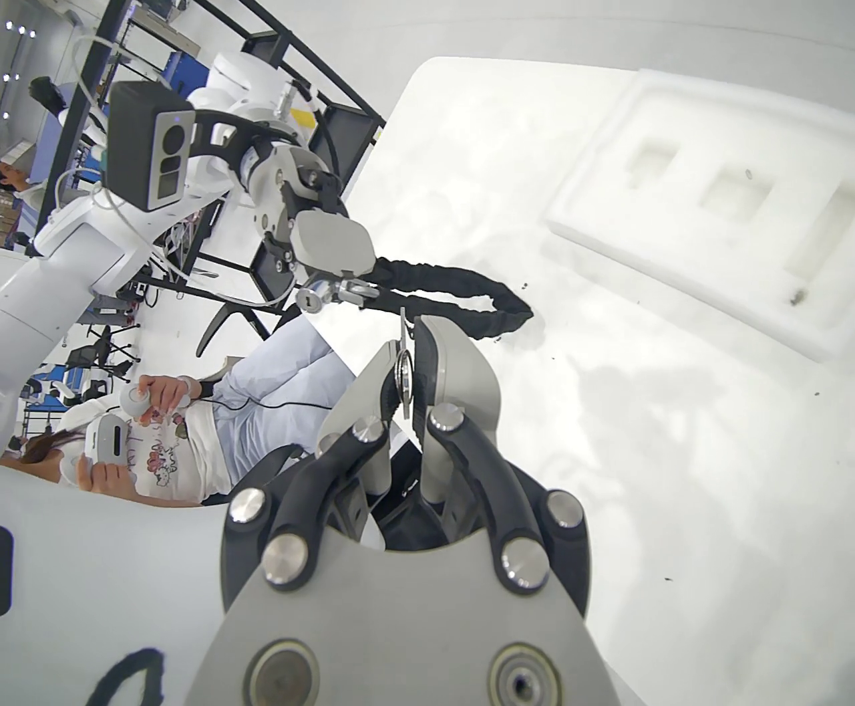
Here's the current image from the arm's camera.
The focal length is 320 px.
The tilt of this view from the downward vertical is 35 deg.
